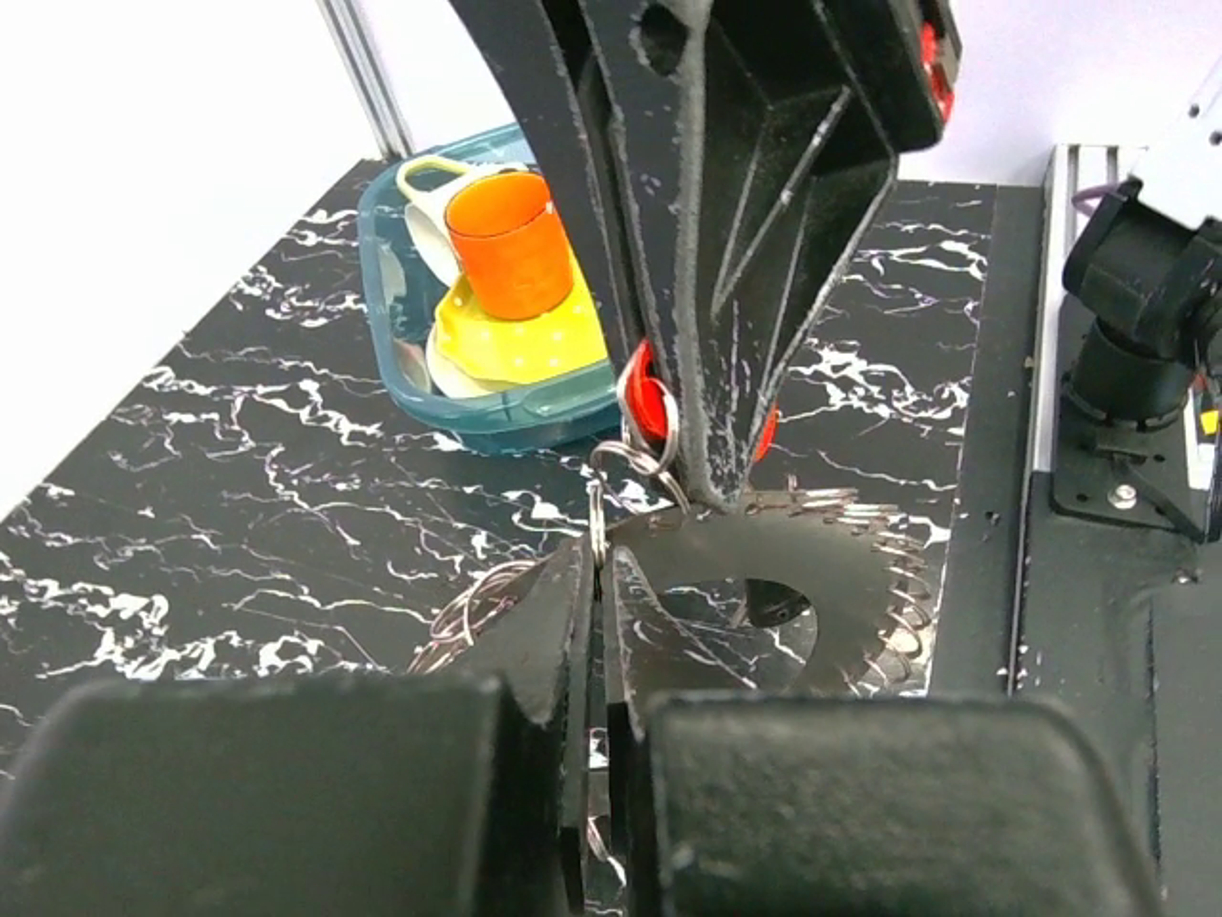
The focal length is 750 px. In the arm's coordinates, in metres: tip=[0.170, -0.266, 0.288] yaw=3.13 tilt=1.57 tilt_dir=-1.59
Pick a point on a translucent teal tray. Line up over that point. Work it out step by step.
Translucent teal tray: at (566, 409)
Where the gripper would land: (715, 875)
Gap right in the image ≈ -0.068 m
Gap up in the image ≈ 0.254 m
Image right, in the arm's axes = (cos(yaw), sin(yaw)) = (cos(3.13), sin(3.13)) = (-1.000, 0.012)
Image up, in the arm's axes = (-sin(yaw), cos(yaw)) = (-0.012, -1.000)
Move = gap right * image right + gap up * image up = -0.068 * (-1.000, 0.012) + 0.254 * (-0.012, -1.000) = (0.065, -0.255) m
New position = tip + move = (0.170, -0.266) + (0.065, -0.255) = (0.235, -0.521) m
Distance to move = sqrt(0.065^2 + (-0.255)^2) = 0.263 m
Lined up before moving (within 0.02 m)? 0.263 >= 0.02, so no
